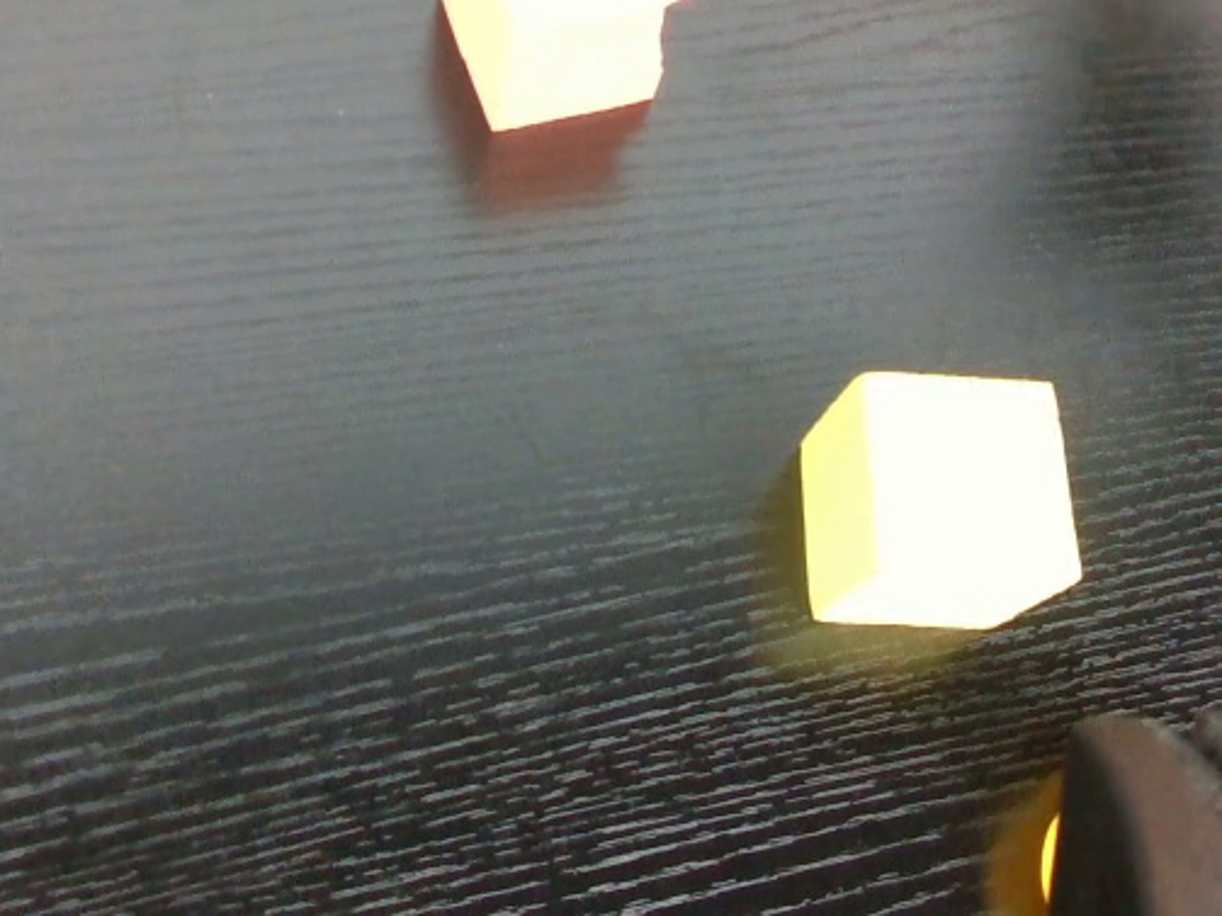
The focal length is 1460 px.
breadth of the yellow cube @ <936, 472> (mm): 49
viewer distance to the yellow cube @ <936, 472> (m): 0.254
